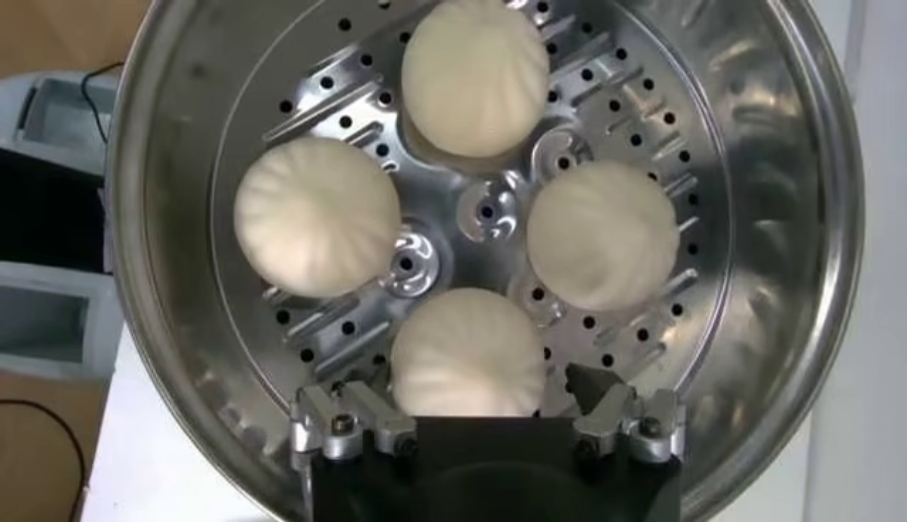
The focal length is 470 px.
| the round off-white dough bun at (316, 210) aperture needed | 73 millimetres |
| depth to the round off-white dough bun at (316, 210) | 194 millimetres |
